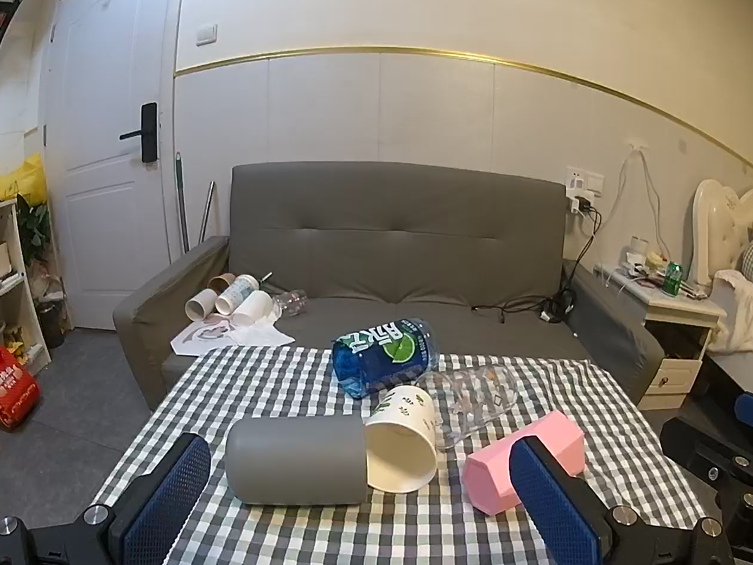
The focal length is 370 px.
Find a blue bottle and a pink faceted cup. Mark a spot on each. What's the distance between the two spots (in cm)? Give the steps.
Blue bottle: pixel (385, 356), depth ≈ 38.6 cm
Pink faceted cup: pixel (496, 461), depth ≈ 24.9 cm
Gap in the image plane ≈ 10.3 cm
Depth gap = 38.6 - 24.9 = 13.7 cm
Total distance = sqrt(gap in the image plane^2 + depth gap^2) = sqrt(10.3^2 + 13.7^2) = 17.1 cm
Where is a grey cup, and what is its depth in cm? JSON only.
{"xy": [294, 461], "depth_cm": 24.1}
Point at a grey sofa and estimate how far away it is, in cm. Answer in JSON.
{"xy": [401, 259], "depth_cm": 116.3}
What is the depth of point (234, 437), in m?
0.247
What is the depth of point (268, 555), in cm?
22.5
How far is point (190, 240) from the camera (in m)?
1.337
